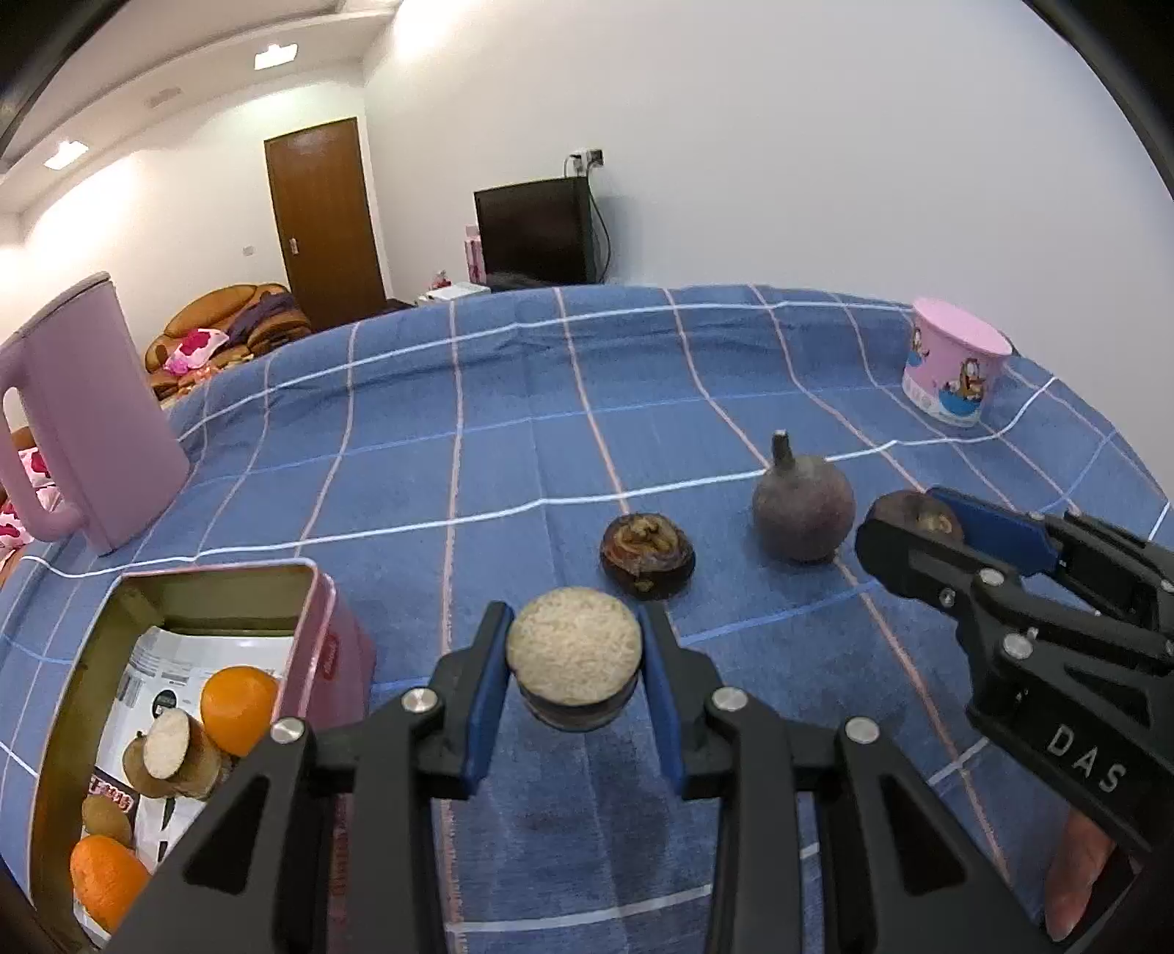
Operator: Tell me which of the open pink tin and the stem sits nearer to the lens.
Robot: The open pink tin.
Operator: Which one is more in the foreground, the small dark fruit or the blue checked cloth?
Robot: The small dark fruit.
